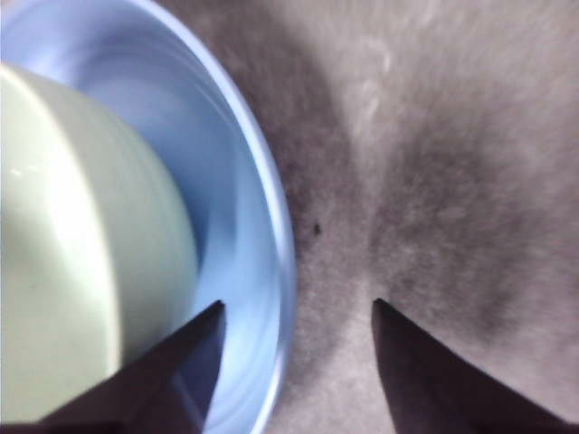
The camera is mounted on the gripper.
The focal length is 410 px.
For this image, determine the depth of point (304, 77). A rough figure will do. around 0.14m
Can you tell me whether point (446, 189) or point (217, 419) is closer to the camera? point (446, 189)
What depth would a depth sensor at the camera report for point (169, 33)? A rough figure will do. around 0.13m
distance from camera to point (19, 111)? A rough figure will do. around 0.13m
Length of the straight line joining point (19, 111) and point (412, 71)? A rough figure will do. around 0.12m
